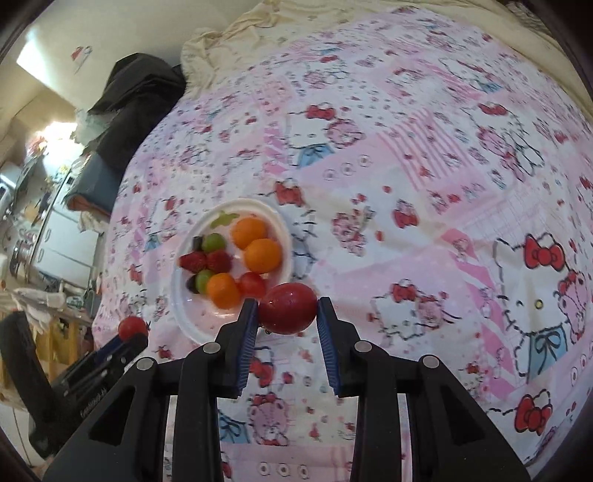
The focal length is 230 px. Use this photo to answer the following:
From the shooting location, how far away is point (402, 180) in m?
0.213

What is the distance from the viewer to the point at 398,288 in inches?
7.13

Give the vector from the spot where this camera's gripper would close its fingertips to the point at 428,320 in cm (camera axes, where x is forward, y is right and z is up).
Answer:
(2.6, 11.6, -2.5)

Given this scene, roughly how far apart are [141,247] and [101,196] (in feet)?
0.937

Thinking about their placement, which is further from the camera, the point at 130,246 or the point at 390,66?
the point at 130,246

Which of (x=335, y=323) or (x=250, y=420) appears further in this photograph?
(x=250, y=420)

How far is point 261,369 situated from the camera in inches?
8.70

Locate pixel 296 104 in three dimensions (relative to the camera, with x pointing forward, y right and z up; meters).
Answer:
(0.347, 0.017, 0.251)

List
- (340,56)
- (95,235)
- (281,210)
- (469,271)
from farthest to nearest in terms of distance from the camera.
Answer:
(95,235) → (340,56) → (281,210) → (469,271)

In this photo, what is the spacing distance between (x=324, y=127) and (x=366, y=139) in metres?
0.073

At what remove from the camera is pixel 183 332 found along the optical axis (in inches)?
10.33

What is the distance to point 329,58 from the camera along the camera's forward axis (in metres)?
0.370

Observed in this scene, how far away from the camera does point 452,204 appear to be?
0.578 feet

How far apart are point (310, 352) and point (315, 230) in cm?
13.1

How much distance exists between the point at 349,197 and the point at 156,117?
40.92 inches

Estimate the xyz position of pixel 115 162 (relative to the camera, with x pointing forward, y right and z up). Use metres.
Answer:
(0.524, -0.531, 0.261)

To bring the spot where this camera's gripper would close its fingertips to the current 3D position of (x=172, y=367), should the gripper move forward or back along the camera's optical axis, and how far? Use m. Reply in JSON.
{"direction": "back", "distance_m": 0.060}

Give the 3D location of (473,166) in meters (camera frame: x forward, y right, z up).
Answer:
(0.170, 0.197, 0.085)

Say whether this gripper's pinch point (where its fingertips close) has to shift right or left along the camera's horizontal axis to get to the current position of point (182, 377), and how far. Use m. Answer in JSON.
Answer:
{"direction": "left", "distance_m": 0.036}

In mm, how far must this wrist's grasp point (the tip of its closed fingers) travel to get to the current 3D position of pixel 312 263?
117

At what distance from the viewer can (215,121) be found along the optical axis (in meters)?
0.469

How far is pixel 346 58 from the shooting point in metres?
0.346

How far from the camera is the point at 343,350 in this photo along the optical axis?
0.079m

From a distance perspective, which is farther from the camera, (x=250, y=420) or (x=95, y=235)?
(x=95, y=235)

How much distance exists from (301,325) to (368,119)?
27.6 centimetres

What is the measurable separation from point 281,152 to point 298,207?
0.336 ft

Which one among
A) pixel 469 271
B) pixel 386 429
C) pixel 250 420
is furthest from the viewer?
pixel 250 420
